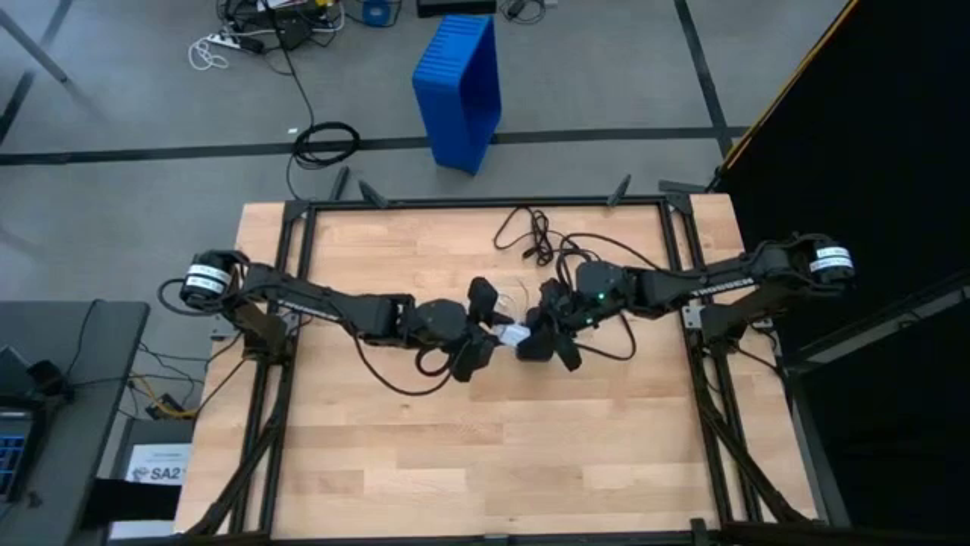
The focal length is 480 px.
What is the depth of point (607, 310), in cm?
82.4
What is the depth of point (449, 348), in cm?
80.4
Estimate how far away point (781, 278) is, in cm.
69.2
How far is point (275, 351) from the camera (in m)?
0.908
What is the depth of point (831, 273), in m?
0.679
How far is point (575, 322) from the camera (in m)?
0.837
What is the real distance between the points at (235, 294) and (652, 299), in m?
0.626
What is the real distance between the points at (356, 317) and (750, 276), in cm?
58.5
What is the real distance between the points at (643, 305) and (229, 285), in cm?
64.1
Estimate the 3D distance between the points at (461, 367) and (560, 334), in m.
0.184
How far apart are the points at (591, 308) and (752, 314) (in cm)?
28.0
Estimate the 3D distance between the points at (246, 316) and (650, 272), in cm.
67.5
